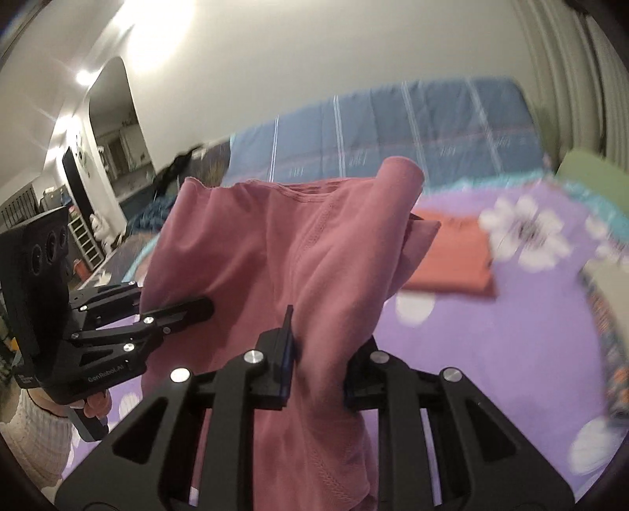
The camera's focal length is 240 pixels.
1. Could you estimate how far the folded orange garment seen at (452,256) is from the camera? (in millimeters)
Maybe 336 mm.
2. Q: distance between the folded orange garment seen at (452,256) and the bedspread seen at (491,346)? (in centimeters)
I'd say 16.9 cm.
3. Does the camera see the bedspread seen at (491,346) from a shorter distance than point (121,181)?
Yes
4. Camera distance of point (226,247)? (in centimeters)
The depth is 17.4 cm.
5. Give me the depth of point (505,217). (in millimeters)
Roughly 430 mm from the viewpoint.
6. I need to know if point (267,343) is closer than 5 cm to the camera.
No
